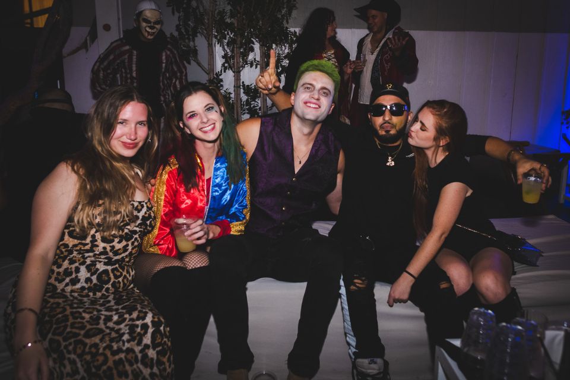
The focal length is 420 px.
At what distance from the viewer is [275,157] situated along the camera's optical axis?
92.1 inches

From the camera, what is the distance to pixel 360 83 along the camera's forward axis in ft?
15.0

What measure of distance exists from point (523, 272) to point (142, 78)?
130 inches

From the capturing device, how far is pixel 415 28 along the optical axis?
5.56m

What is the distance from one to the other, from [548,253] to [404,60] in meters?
2.35

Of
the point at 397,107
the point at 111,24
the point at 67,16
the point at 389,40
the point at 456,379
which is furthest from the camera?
the point at 111,24

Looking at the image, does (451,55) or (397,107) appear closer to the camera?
(397,107)

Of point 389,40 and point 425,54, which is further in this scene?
point 425,54

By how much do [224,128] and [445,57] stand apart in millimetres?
4538

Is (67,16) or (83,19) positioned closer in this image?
(67,16)

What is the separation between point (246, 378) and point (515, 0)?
20.0 ft

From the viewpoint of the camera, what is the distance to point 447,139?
7.00 feet

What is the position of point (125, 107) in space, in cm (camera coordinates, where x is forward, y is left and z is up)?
(185, 71, 37)

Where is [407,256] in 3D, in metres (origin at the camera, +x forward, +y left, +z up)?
(2.12, -0.63, -0.34)

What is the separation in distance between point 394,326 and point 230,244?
2.99 ft

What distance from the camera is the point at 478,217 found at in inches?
85.8

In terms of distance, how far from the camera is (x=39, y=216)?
1602mm

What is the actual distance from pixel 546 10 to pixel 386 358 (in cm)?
570

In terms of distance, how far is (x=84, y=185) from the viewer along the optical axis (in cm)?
170

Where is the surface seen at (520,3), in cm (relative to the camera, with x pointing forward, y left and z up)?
(561, -318, 252)

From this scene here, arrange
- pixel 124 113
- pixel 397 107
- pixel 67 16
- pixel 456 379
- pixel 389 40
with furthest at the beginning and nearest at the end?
pixel 389 40
pixel 67 16
pixel 397 107
pixel 124 113
pixel 456 379

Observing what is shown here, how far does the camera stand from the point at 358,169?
2.28m

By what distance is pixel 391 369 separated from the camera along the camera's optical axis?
209 centimetres
